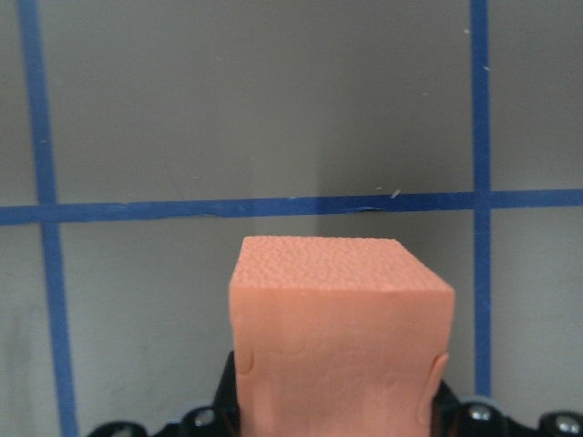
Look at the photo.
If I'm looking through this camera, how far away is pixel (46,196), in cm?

approximately 22 cm

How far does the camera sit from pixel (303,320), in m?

approximately 0.10 m

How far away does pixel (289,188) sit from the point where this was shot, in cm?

approximately 23 cm

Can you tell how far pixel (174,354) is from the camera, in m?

approximately 0.23 m

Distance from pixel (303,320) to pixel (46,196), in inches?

approximately 7 in

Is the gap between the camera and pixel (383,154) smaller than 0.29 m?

yes

